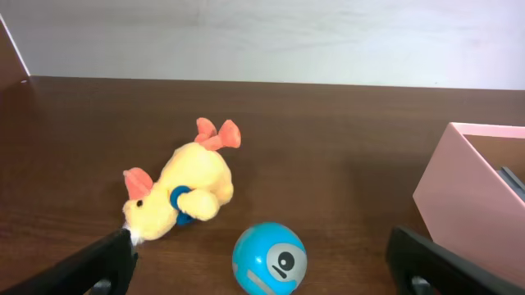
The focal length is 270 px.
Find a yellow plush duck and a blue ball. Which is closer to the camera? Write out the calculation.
Yellow plush duck: at (192, 189), depth ≈ 25.9 cm
Blue ball: at (268, 251), depth ≈ 19.0 cm
Compare the depths: 19.0 < 25.9
Answer: blue ball
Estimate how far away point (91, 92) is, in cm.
54.4
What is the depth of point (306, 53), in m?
0.56
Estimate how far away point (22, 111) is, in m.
0.47
